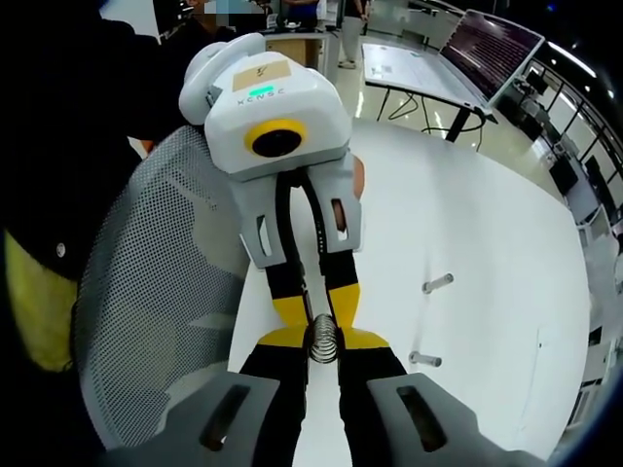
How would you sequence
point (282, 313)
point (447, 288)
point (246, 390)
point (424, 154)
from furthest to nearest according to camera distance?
point (424, 154) → point (447, 288) → point (282, 313) → point (246, 390)

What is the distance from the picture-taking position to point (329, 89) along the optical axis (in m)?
0.07

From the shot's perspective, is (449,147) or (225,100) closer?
(225,100)

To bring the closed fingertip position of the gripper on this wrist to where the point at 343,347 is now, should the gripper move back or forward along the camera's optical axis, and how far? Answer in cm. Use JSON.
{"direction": "back", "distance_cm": 4.0}

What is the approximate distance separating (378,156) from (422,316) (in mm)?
291

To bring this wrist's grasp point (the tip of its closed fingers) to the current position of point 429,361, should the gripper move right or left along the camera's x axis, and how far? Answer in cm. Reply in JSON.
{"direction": "right", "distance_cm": 11.5}

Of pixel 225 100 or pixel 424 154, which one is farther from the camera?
pixel 424 154

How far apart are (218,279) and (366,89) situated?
8.531 feet

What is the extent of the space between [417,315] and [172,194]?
0.33 metres

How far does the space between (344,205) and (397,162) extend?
0.29 m

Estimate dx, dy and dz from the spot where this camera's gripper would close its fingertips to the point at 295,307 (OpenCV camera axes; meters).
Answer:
(-0.020, -0.016, 0.004)

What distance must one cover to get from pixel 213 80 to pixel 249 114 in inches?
1.54

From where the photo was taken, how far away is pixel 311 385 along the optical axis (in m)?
0.20

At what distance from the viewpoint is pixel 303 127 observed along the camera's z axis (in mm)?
79

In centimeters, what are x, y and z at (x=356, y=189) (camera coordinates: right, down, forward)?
(2.5, -3.2, 13.3)

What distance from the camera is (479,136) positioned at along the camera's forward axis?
1726 mm

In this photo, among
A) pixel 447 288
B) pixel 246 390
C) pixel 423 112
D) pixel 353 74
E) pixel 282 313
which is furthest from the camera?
pixel 353 74

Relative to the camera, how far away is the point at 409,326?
234 mm

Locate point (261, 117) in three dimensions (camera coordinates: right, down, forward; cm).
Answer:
(-2.2, -4.6, 6.7)

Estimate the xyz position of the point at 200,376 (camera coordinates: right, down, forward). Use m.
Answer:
(-0.166, 0.192, 0.202)

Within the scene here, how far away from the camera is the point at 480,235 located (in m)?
0.29

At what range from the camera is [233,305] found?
276 mm

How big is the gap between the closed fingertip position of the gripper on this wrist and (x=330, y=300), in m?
0.02

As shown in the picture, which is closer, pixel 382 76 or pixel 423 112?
pixel 382 76

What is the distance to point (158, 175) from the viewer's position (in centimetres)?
15.5

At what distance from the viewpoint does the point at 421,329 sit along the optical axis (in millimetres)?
231

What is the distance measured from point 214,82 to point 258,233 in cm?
9.5
